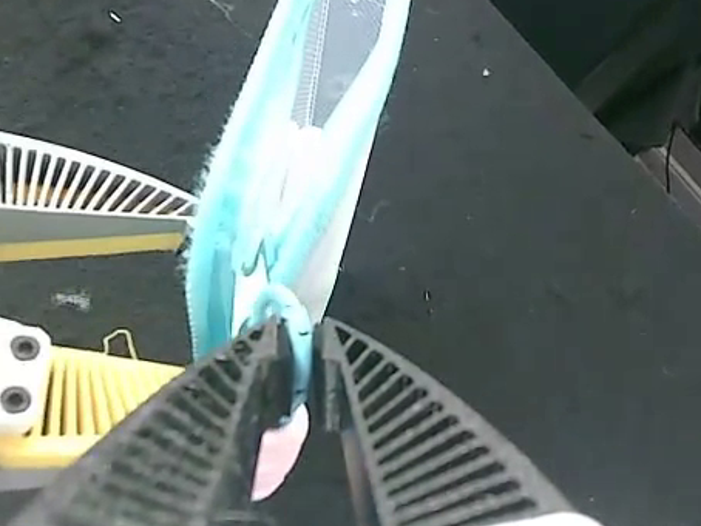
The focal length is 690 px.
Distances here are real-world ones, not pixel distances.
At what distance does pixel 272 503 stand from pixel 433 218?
0.175m

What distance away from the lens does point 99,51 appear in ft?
1.256

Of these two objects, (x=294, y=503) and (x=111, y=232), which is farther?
(x=294, y=503)

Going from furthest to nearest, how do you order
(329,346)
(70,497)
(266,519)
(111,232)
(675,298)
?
(675,298) > (266,519) > (111,232) > (329,346) > (70,497)

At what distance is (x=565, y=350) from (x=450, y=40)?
0.710 feet

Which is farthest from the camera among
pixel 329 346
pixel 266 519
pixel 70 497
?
pixel 266 519

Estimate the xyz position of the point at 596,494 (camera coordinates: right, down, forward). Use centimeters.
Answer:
(12.5, 11.7, 35.8)

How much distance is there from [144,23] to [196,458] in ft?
1.174

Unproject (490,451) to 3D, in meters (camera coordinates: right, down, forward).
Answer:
(0.019, 0.025, 0.094)

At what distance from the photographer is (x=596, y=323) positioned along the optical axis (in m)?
0.400

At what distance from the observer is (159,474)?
92 mm

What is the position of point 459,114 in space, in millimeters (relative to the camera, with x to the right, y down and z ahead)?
(69, -94, 434)

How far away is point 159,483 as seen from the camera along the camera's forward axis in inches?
3.55

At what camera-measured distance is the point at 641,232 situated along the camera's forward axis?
43.7cm

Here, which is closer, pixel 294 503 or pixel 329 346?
pixel 329 346

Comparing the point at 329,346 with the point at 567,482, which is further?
the point at 567,482

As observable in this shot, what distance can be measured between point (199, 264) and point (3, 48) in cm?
29.4

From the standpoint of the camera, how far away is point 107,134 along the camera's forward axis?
364 mm

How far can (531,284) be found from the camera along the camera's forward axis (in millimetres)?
398

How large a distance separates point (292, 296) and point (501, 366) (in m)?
0.251

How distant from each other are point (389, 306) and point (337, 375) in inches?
9.81

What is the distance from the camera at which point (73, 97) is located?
0.367 m

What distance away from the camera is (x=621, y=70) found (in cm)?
67.7
